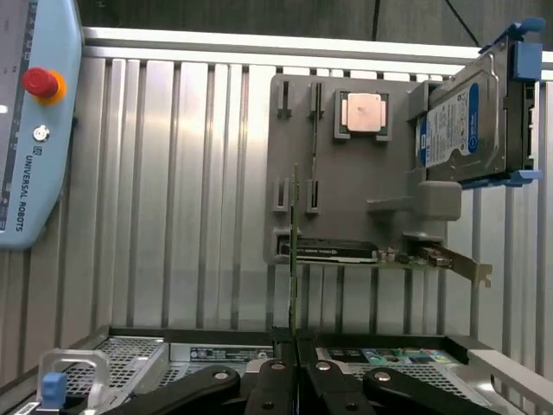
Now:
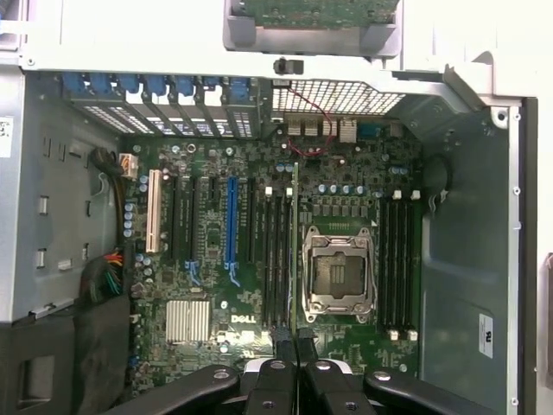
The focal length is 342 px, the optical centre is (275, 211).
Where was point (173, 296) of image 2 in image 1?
out of view
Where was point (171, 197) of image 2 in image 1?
out of view
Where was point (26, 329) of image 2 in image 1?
out of view
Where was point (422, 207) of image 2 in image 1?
out of view
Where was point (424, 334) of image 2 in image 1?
out of view
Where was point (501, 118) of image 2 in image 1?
out of view
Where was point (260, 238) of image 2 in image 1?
out of view
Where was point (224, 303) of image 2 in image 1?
out of view
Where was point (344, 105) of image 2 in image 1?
hidden
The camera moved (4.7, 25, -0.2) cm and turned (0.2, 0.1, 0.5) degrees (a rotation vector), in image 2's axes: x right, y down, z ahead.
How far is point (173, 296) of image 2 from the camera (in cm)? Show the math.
Same point in image 1: out of view, so can't triangulate
Depth ≈ 36.2 cm
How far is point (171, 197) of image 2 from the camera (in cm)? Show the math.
Same point in image 1: out of view, so can't triangulate
Depth ≈ 35.9 cm
